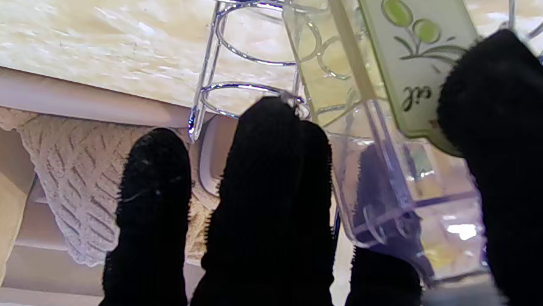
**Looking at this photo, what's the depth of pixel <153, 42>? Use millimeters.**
294mm

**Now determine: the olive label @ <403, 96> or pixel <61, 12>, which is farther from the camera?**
pixel <61, 12>

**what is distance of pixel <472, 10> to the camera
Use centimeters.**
17.6cm

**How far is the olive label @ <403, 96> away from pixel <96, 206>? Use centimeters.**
38.1cm

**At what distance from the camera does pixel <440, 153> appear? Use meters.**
0.083m

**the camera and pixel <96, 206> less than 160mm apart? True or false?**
false

